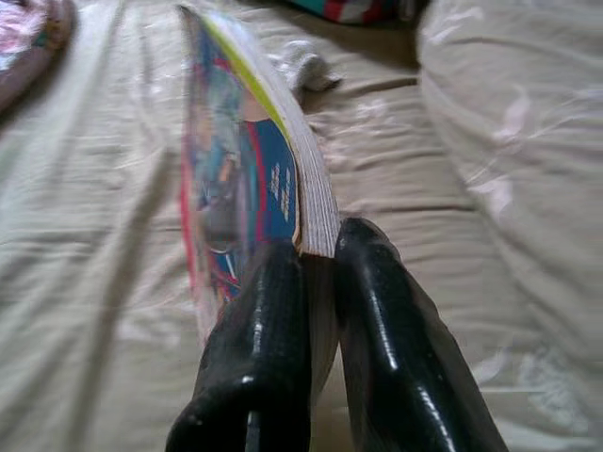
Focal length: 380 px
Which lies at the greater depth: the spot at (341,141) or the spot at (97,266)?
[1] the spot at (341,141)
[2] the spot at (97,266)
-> 1
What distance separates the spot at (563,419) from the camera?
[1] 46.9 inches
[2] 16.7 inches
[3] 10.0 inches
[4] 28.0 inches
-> 3
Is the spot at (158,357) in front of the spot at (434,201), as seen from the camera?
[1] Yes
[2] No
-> 1
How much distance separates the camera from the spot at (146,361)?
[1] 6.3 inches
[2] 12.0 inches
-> 2
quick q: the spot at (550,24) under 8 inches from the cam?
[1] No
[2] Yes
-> 1
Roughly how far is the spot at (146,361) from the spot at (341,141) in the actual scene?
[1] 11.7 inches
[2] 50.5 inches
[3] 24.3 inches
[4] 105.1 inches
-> 1
